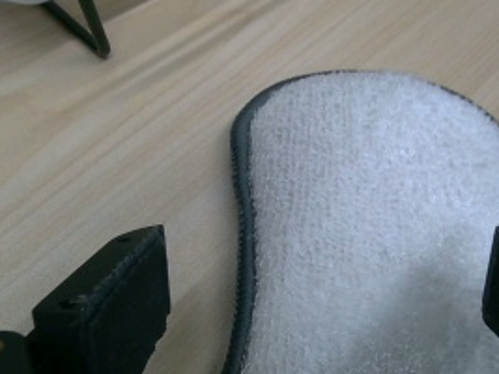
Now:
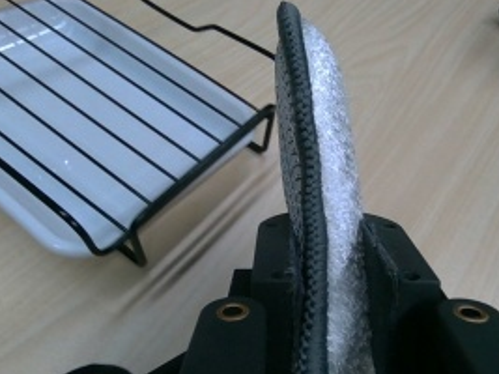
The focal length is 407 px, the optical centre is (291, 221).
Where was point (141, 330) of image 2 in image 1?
[91, 138]
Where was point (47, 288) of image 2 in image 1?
out of view
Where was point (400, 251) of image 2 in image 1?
on the gripper
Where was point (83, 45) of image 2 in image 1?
out of view
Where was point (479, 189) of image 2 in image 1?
out of view
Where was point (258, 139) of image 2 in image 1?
out of view
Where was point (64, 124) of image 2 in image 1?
out of view
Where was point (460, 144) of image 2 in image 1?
out of view
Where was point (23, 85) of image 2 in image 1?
out of view
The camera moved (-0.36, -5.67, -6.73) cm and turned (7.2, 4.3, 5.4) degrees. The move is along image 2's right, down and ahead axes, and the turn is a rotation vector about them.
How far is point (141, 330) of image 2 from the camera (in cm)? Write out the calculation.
In image 1: (91, 138)
Lens distortion: small
Without the rotation = (91, 138) rotated by (-7.2, -4.3, -5.4) degrees = (50, 209)
Shift in y = 209 − 330 = -121 px
Pixels from centre = 209 − 221 = -12 px
Depth = (focal length × move down − pixels from centre × move ahead) / shift = (407 × (-5.67) − (-12) × (-6.73)) / (-121) = (-2307.69 − 80.76) / (-121) = -2388.45 / (-121) = 19.7 cm
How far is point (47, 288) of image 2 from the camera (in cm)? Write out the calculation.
In image 1: out of view, so can't triangulate
Depth ≈ 19.8 cm
